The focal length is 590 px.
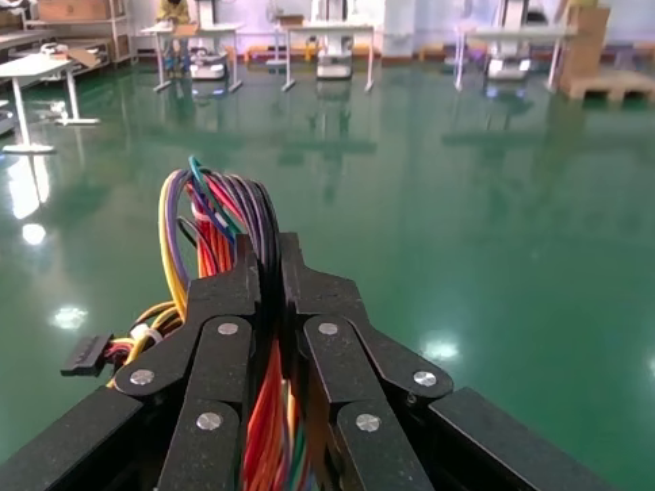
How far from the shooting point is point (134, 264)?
273.4 centimetres

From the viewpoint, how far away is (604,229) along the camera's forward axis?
3103 millimetres

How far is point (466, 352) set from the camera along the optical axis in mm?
2322

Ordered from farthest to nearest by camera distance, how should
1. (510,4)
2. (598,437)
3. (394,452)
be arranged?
1. (510,4)
2. (598,437)
3. (394,452)

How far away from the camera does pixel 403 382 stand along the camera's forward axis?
0.356 ft

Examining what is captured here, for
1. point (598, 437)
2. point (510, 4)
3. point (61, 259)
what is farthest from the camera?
point (510, 4)

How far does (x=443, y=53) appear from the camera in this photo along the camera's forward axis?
5986mm

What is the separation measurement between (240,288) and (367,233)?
2.990 meters

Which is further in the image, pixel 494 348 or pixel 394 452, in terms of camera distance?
pixel 494 348

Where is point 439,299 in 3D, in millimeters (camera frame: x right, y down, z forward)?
(464, 233, 2625)

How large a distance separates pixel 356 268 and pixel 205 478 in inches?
108.55

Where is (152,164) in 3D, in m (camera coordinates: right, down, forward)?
(-1.184, -0.549, 3.850)

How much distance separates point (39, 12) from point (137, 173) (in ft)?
10.859

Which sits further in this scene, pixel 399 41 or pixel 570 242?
pixel 399 41

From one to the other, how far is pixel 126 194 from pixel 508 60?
3696 mm

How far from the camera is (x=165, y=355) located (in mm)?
109

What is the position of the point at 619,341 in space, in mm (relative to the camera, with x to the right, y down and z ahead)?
(1075, 361, 2384)

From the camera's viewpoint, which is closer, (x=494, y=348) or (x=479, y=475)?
(x=479, y=475)

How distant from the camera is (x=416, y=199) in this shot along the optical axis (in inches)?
134.26

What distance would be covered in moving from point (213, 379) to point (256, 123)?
185.44 inches

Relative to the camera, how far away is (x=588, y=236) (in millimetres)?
3055

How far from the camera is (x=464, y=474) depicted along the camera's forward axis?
0.319 feet

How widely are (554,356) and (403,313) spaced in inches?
22.62
